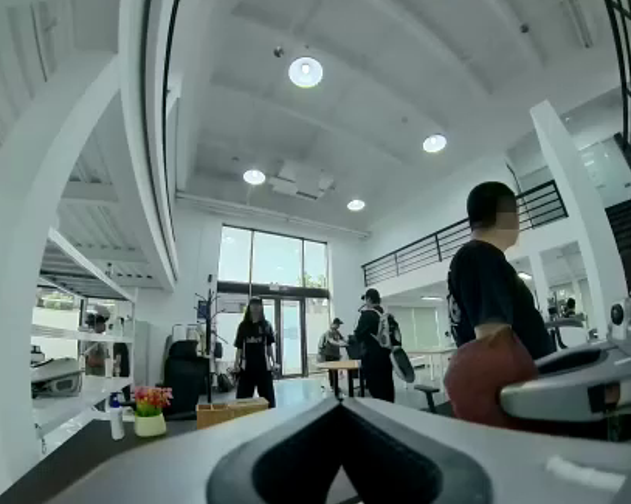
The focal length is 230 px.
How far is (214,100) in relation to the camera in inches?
164.47

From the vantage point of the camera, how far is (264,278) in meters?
6.519

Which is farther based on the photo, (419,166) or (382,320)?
(419,166)

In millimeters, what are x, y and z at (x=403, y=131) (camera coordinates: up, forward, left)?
(2710, 4695, -1888)

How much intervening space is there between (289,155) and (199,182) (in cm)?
262.9

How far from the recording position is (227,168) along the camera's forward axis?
5.933 meters

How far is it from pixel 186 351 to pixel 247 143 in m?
4.853

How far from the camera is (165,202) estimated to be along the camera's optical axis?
8.753 ft

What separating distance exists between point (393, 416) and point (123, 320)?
9.274 ft

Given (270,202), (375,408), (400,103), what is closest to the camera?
(375,408)

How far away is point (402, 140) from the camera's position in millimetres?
4915

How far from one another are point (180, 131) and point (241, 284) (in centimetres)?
392.5

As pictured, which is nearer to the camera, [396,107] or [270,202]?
[396,107]

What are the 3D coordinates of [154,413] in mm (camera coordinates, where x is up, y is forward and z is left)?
(-603, 687, 644)

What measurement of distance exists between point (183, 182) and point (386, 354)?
6100 millimetres

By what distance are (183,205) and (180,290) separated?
2.342 metres

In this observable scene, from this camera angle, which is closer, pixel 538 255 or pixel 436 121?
pixel 538 255

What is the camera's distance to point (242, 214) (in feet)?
21.935

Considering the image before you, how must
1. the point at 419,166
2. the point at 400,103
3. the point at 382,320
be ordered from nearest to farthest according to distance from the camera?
1. the point at 382,320
2. the point at 400,103
3. the point at 419,166

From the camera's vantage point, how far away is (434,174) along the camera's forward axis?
5738mm

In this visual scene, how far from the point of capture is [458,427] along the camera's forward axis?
58mm

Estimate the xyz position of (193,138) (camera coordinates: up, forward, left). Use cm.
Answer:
(261.0, 485.6, 278.7)

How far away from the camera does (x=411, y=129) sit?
4.630m
